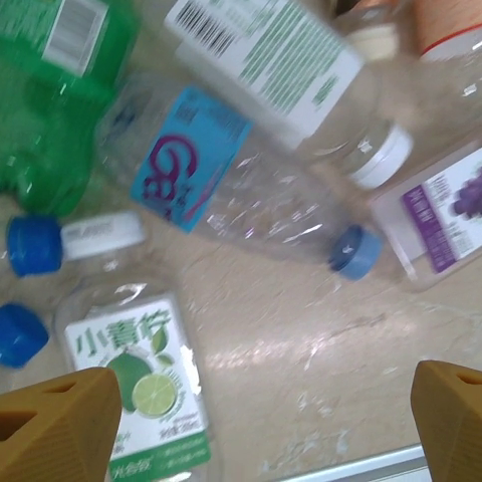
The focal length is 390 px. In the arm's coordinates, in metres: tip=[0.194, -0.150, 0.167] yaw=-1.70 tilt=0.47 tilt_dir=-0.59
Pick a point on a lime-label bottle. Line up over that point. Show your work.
Lime-label bottle: at (138, 372)
Going straight down, the gripper lands at: (208, 283)
Offset right in the picture: about -0.039 m
Offset up in the picture: about -0.038 m
Picture right, in the arm's axes = (cos(yaw), sin(yaw)) = (cos(-1.70), sin(-1.70)) = (-0.129, -0.992)
Picture up, in the arm's axes = (-sin(yaw), cos(yaw)) = (0.992, -0.129)
Move = offset right * picture right + offset up * picture up = -0.039 * (-0.129, -0.992) + (-0.038) * (0.992, -0.129) = (-0.033, 0.044) m
Target = tip + move = (0.194, -0.150) + (-0.033, 0.044) = (0.161, -0.106) m
Distance to move = sqrt((-0.033)^2 + 0.044^2) = 0.055 m
Lined up to begin with (within 0.02 m)? 0.055 >= 0.02, so no
